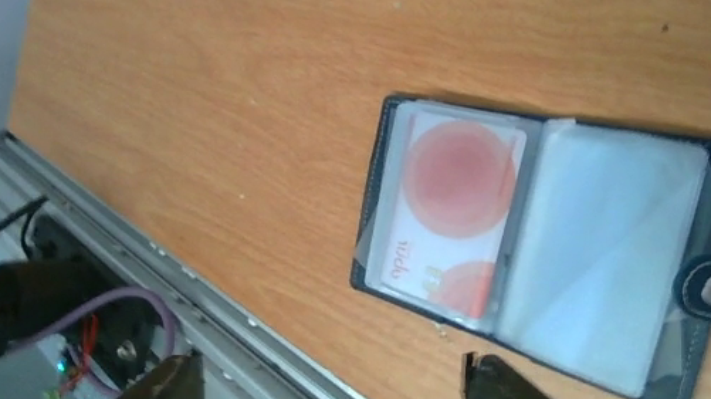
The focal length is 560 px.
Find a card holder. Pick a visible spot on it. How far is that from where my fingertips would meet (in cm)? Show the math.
Where the fingertips would meet: pixel (332, 384), depth ≈ 9.5 cm
Card holder: pixel (568, 240), depth ≈ 22.4 cm
Forward = object depth - fingertip depth = 22.4 - 9.5 = 12.9 cm
Right of the fingertips ≈ 9.6 cm
Down from the fingertips ≈ -1.2 cm
Straight-line distance = sqrt(forward^2 + right^2 + down^2) = sqrt(12.9^2 + 9.6^2 + (-1.2)^2) = 16.1 cm
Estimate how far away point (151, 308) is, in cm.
41.1
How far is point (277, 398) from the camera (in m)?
0.338
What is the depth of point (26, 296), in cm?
40.7
